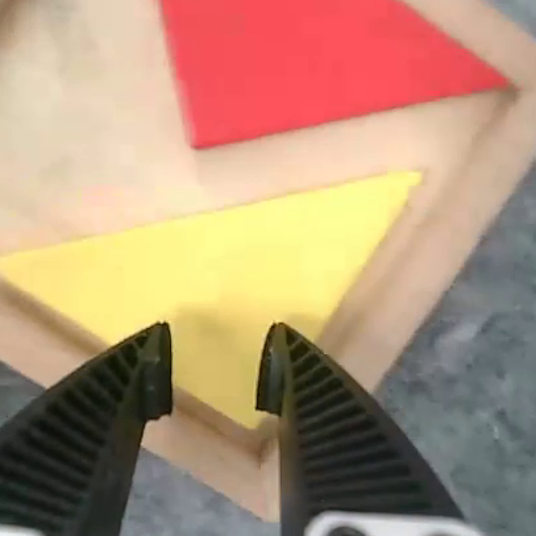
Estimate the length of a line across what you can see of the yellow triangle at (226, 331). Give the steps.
Actual span: about 5.2 cm
Opposite edges: (202, 214), (247, 429)
Apparent span = sqrt((247 - 202)^2 + (429 - 214)^2) = 220 px
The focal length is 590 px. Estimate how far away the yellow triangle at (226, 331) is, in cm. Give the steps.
Depth = focal length * actual span / apparent span = 590 * 5.2 / 220 = 13.9 cm
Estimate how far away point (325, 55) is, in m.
0.13
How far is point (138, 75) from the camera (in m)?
0.13
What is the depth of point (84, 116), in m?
0.13
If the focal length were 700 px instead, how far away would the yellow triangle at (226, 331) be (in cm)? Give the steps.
Depth = focal length * actual span / apparent span = 700 * 5.2 / 220 = 16.5 cm
